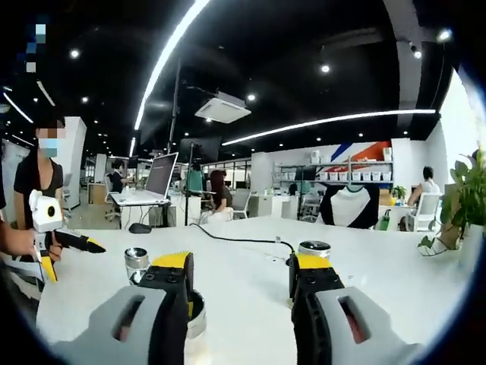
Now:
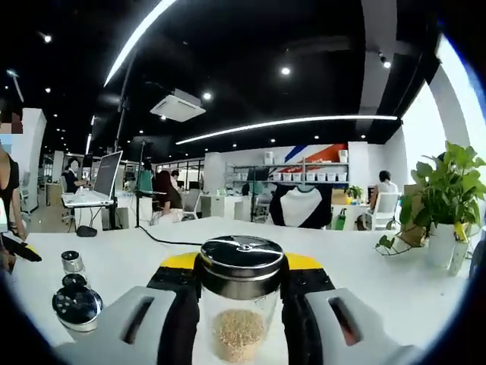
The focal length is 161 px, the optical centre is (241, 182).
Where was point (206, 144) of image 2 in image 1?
[253, 144]
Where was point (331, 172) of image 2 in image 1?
[376, 171]
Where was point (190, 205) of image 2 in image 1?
[238, 205]
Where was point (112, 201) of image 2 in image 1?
[167, 200]
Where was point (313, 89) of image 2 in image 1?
[353, 85]
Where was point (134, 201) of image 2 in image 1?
[182, 200]
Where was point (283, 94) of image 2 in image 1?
[325, 92]
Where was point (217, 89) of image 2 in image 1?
[260, 90]
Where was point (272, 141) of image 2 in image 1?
[318, 139]
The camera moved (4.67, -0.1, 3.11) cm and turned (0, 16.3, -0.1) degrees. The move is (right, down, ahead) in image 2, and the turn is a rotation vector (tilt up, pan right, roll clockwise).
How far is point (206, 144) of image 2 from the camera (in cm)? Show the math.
Match in image 1: (253, 144)
Lens distortion: small
Without the rotation = (253, 144) rotated by (0, -16.3, 0.1) degrees = (207, 143)
Disparity in x = 207 − 206 = 1 px, too small to triangulate
Depth ≈ 571.0 cm
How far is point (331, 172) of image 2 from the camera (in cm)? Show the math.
Match in image 1: (376, 171)
Lens distortion: too large to triangulate
Depth ≈ 419.8 cm
